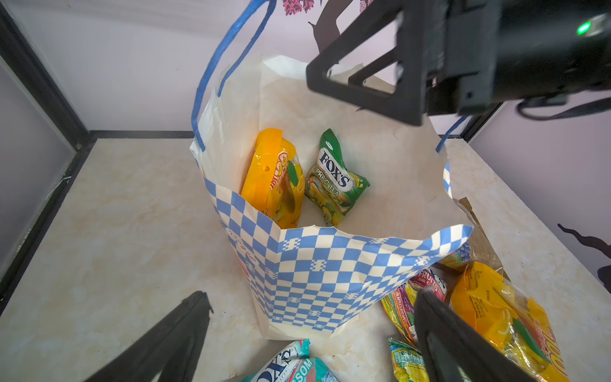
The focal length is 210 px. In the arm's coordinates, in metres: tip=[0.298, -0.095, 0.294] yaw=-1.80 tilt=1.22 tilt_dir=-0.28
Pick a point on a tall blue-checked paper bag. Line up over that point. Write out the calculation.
Tall blue-checked paper bag: at (330, 264)
Going straight down, the gripper lands at: (276, 362)
Gap right in the picture ≈ 0.027 m
Gap up in the picture ≈ 0.040 m
Picture right, in the arm's axes = (cos(yaw), sin(yaw)) = (cos(-1.80), sin(-1.80)) = (-0.227, -0.974)
Picture up, in the arm's axes = (-sin(yaw), cos(yaw)) = (0.974, -0.227)
Move = gap right × picture right + gap up × picture up = 0.027 × (-0.227, -0.974) + 0.040 × (0.974, -0.227) = (0.033, -0.035) m
Target = tip + move = (0.298, -0.095) + (0.033, -0.035) = (0.331, -0.130) m
Length of the move = √(0.033² + (-0.035)²) = 0.048 m
Lined up before the move (within 0.02 m)? 0.048 ≥ 0.02, so no
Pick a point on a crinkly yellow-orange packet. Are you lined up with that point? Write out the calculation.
Crinkly yellow-orange packet: at (270, 178)
Going straight down, the gripper lands at: (276, 362)
Gap right in the picture ≈ -0.034 m
Gap up in the picture ≈ 0.203 m
Picture right, in the arm's axes = (cos(yaw), sin(yaw)) = (cos(-1.80), sin(-1.80)) = (-0.227, -0.974)
Picture up, in the arm's axes = (-sin(yaw), cos(yaw)) = (0.974, -0.227)
Move = gap right × picture right + gap up × picture up = -0.034 × (-0.227, -0.974) + 0.203 × (0.974, -0.227) = (0.205, -0.013) m
Target = tip + move = (0.298, -0.095) + (0.205, -0.013) = (0.503, -0.108) m
Length of the move = √(0.205² + (-0.013)²) = 0.205 m
Lined up (within 0.02 m)? 0.205 ≥ 0.02, so no
